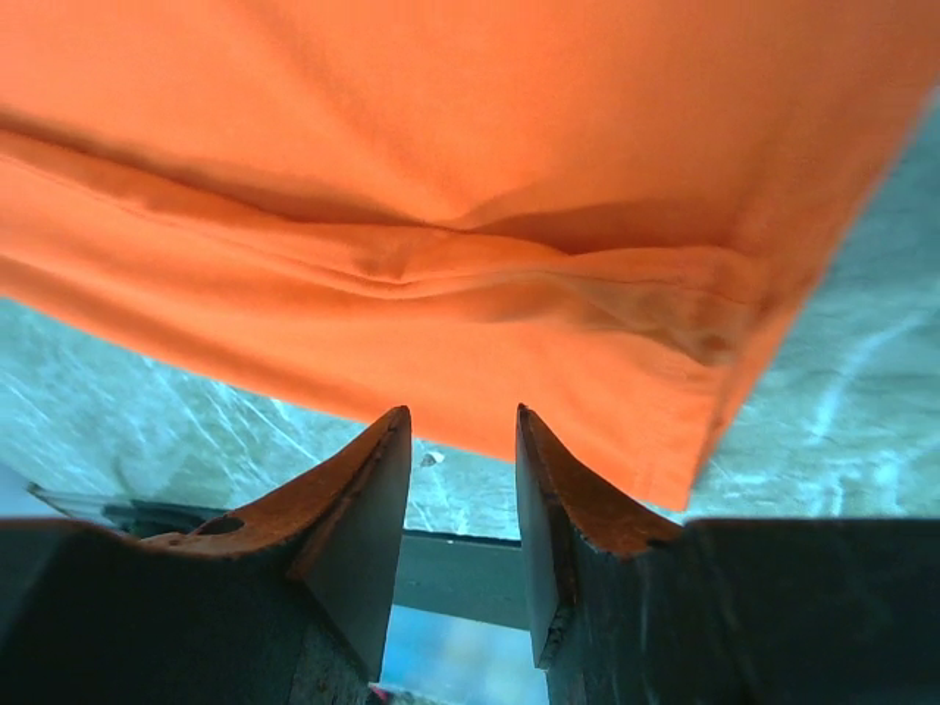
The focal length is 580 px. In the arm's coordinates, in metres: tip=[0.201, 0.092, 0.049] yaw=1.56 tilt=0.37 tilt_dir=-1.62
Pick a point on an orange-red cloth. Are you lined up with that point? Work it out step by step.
Orange-red cloth: at (458, 209)
Spot straight below the gripper: (509, 324)
Gap right in the image ≈ -0.015 m
Gap up in the image ≈ 0.037 m
Image right, in the arm's axes = (cos(yaw), sin(yaw)) = (cos(1.56), sin(1.56)) = (0.011, 1.000)
Image up, in the arm's axes = (-sin(yaw), cos(yaw)) = (-1.000, 0.011)
Move = gap right × image right + gap up × image up = -0.015 × (0.011, 1.000) + 0.037 × (-1.000, 0.011) = (-0.037, -0.015) m
Goal = tip + move = (0.201, 0.092) + (-0.037, -0.015) = (0.164, 0.077) m
Length of the move = √((-0.037)² + (-0.015)²) = 0.040 m
Lined up (within 0.02 m)? 0.040 ≥ 0.02, so no
